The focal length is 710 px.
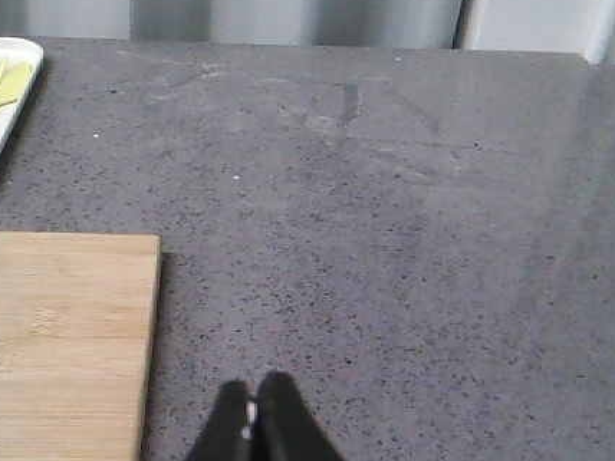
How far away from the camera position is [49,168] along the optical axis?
48.1cm

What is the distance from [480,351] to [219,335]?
5.39 inches

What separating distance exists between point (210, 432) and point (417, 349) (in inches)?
11.46

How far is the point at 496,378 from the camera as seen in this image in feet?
1.195

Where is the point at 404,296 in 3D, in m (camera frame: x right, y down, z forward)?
(0.055, 0.038, 0.409)

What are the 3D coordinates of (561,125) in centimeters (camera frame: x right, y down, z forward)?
(20.5, -8.5, 60.0)

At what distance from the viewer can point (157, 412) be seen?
1.056ft

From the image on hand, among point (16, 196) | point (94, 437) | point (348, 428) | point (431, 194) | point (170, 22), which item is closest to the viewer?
point (94, 437)

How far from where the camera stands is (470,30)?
715mm

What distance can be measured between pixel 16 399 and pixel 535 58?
0.590m

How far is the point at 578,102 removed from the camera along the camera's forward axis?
0.638m

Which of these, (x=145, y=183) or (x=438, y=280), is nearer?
(x=438, y=280)

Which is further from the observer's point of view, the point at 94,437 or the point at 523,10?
the point at 523,10

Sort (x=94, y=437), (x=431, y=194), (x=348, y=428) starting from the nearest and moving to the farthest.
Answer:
(x=94, y=437)
(x=348, y=428)
(x=431, y=194)

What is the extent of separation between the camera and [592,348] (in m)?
0.390

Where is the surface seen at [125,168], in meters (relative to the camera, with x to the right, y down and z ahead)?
(-0.128, -0.044, 0.490)

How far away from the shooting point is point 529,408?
0.351 m

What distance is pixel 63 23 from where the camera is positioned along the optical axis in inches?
27.24

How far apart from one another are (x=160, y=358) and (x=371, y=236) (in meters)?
0.165

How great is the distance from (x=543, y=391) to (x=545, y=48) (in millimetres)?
462

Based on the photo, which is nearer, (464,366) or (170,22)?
(464,366)

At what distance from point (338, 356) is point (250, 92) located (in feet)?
1.019

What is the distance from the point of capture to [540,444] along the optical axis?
33.4 centimetres
